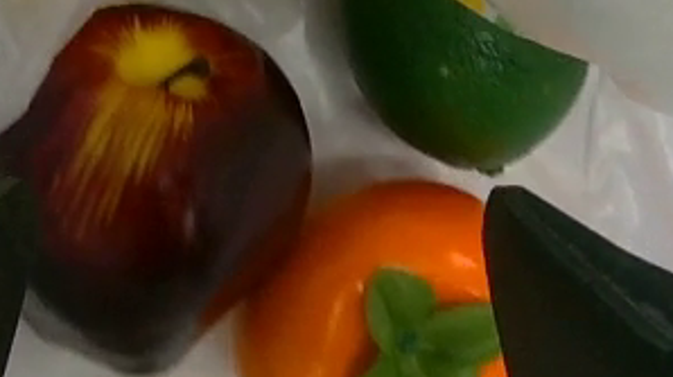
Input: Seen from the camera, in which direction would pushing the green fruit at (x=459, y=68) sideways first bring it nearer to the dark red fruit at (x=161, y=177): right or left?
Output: left
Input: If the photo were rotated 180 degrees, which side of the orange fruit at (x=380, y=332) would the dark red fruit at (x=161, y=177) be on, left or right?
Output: right
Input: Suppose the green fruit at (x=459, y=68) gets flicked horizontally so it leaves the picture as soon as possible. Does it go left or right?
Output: right
